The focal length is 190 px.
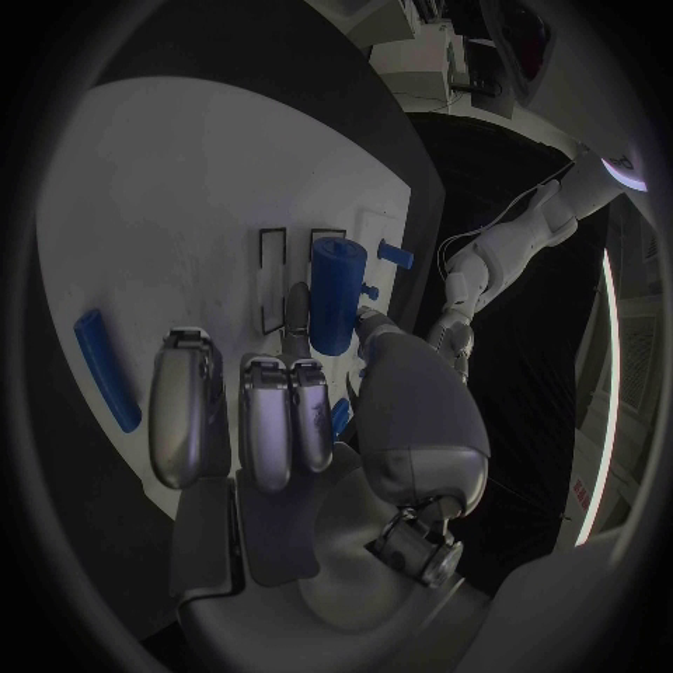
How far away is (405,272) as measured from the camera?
0.37 metres

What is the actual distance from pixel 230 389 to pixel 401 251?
0.21 m

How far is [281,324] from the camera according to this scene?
13.4 cm

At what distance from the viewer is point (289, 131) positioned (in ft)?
0.31

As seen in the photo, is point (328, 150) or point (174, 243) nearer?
point (174, 243)

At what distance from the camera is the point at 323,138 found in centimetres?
11.5

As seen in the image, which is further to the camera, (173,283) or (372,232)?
(372,232)

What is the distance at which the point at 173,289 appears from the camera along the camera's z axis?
0.256ft

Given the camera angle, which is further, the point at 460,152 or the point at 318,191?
the point at 460,152

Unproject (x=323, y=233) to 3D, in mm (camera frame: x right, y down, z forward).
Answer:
(-6, -59, 128)

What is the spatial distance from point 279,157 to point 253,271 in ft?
0.21

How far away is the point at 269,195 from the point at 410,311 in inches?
19.39

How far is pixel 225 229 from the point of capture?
91 mm

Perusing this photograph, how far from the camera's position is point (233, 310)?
0.11 metres

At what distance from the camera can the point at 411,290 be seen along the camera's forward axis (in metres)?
0.46

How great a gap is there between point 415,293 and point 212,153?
53.9cm

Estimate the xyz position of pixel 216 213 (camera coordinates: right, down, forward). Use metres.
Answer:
(-0.063, -0.054, 0.083)
